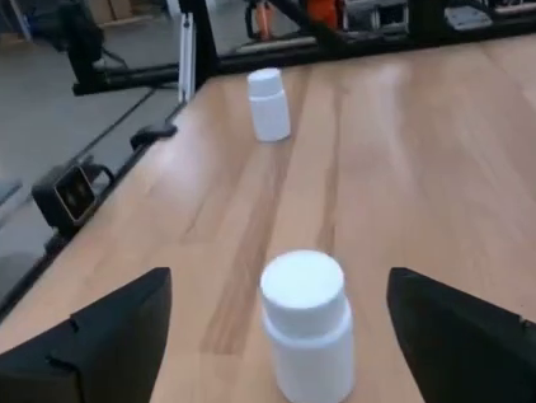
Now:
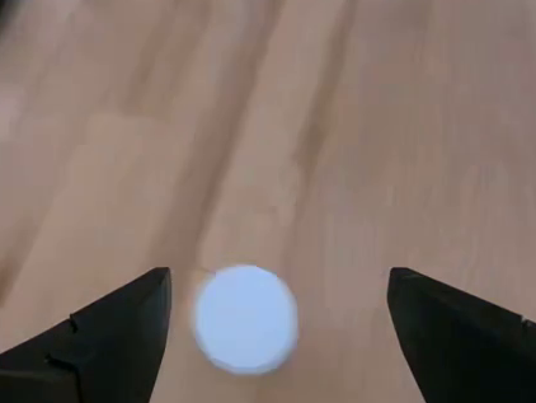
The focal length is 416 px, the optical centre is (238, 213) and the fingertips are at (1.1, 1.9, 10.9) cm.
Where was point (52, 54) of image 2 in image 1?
[127, 223]
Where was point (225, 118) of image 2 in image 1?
[259, 233]
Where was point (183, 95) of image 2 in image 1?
[225, 227]
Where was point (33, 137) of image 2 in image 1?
[113, 270]
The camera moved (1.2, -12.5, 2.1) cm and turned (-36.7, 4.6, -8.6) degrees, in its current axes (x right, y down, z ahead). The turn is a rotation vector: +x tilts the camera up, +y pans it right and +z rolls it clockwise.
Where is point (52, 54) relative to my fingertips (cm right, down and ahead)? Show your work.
Match in image 1: (127, 223)
Lens distortion: small
Corrected for the turn = (127, 223) rotated by (36.7, -4.6, 8.6) degrees = (81, -113)
Shift in y = -113 - 54 = -167 px
Pixels from centre = -113 - 213 = -326 px
Depth = (focal length * move down - pixels from centre * move ahead) / shift = (416 * (-12.5) - (-326) * 2.1) / (-167) = (-5200 - (-684.6)) / (-167) = -4515.4 / (-167) = 27.0 cm
Right of the camera ~ -12.3 cm
Down from the camera ~ -10.5 cm
From the fingertips = (right, down, depth) - fingertips = (-12.3, -10.5, 27.0) - (1.1, 1.9, 10.9) = (-13.4, -12.4, 16.1) cm
Is that point where the fingertips would close? no
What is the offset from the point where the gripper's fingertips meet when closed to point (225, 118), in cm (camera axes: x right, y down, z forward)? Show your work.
Match in image 1: (259, 233)
Lens distortion: small
Corrected for the turn = (259, 233) rotated by (36.7, -4.6, 8.6) degrees = (245, -65)
Shift in y = -65 - 118 = -183 px
Pixels from centre = -65 - 213 = -278 px
Depth = (focal length * move down - pixels from centre * move ahead) / shift = (416 * (-12.5) - (-278) * 2.1) / (-183) = (-5200 - (-583.8)) / (-183) = -4616.2 / (-183) = 25.2 cm
Right of the camera = (x - centre x) * depth / focal length = (225 - 238) * 25.2 / 416 = -0.8 cm
Down from the camera = (y - centre y) * depth / focal length = (118 - 213) * 25.2 / 416 = -5.8 cm
From the fingertips = (right, down, depth) - fingertips = (-0.8, -5.8, 25.2) - (1.1, 1.9, 10.9) = (-1.9, -7.7, 14.3) cm
Is that point where the fingertips would close? no
